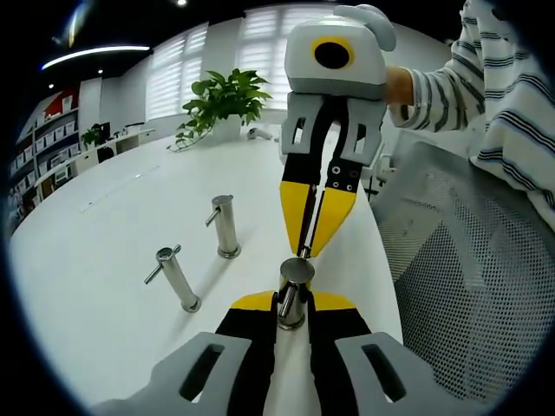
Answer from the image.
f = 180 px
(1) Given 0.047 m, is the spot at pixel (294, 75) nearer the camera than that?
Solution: No
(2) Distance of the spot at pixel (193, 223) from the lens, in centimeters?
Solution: Around 23.0 cm
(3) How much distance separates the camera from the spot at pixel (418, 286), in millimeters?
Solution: Around 174 mm
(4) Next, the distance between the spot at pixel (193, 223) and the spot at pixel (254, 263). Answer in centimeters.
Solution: Around 11.4 cm
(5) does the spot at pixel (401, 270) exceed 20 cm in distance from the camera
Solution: Yes
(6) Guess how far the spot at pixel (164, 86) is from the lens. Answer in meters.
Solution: Around 2.264 m
